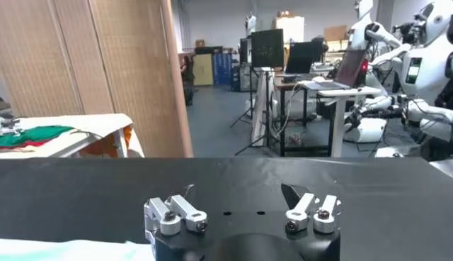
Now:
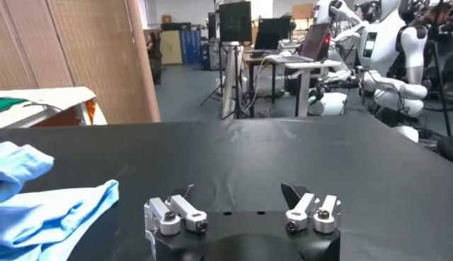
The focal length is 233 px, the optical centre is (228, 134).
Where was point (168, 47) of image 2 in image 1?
[200, 70]
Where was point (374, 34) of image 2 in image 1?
[419, 59]
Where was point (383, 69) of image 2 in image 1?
[431, 97]
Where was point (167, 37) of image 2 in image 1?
[200, 60]
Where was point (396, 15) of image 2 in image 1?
[444, 40]
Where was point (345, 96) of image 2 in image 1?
[384, 121]
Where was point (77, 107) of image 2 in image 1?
[115, 133]
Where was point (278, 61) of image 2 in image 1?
[311, 88]
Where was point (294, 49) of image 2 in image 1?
[326, 72]
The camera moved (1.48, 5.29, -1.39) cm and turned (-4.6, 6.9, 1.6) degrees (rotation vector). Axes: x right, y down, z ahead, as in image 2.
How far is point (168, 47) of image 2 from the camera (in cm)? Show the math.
Same point in image 1: (200, 70)
Lens distortion: small
Corrected for the turn = (200, 70) rotated by (4.6, -6.9, -1.6) degrees = (168, 49)
Disparity in y = 49 − 47 = 2 px, too small to triangulate
Estimated depth ≈ 649.7 cm
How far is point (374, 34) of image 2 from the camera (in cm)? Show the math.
Same point in image 1: (419, 59)
Lens distortion: small
Corrected for the turn = (419, 59) rotated by (4.6, -6.9, -1.6) degrees = (378, 40)
Disparity in y = 40 − 34 = 6 px, too small to triangulate
Estimated depth ≈ 155.1 cm
